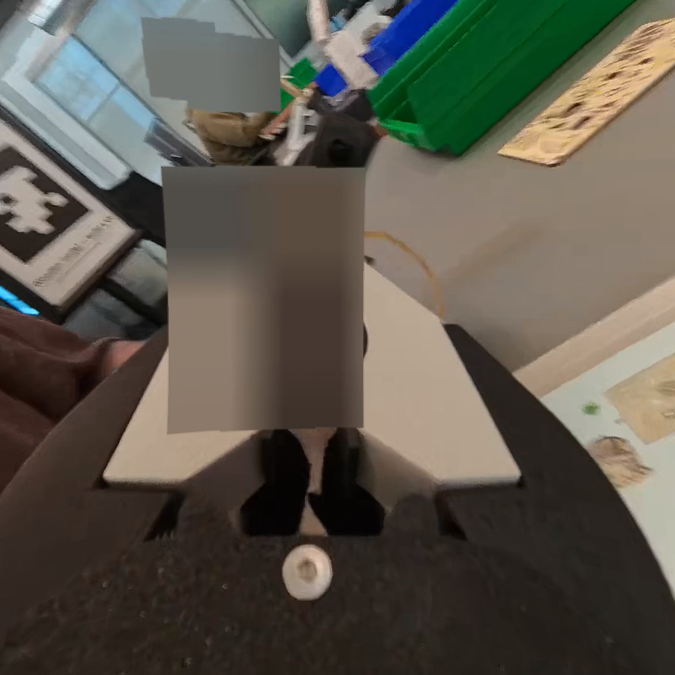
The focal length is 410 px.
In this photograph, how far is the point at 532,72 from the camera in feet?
1.432

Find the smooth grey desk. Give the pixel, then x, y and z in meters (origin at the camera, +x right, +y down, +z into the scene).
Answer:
(569, 211), at (0.166, -0.094, 0.300)

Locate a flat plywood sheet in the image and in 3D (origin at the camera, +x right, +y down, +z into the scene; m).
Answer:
[621,85], at (0.239, -0.215, 0.340)

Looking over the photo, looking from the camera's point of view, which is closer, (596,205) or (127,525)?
(127,525)

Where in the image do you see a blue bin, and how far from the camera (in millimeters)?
(435, 2), 696 millimeters

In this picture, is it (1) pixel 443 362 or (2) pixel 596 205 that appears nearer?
(1) pixel 443 362

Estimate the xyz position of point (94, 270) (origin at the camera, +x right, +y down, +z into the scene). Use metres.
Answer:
(-0.387, -0.110, 0.624)

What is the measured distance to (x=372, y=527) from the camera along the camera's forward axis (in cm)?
22.9

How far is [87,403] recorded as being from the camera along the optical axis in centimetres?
7.6

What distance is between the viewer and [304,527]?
0.293 metres

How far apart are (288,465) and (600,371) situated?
0.164 meters

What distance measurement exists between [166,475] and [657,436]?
0.140 m

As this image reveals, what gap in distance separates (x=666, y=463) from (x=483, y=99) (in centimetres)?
43.6

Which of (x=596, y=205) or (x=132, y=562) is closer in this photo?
(x=132, y=562)

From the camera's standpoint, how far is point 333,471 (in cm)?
23.6

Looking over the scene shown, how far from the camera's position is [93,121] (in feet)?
14.833

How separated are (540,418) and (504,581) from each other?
0.106 feet

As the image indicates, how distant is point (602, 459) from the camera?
0.459 feet

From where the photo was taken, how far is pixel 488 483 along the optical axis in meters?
0.068

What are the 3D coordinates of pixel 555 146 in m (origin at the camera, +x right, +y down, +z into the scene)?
(0.189, -0.169, 0.353)
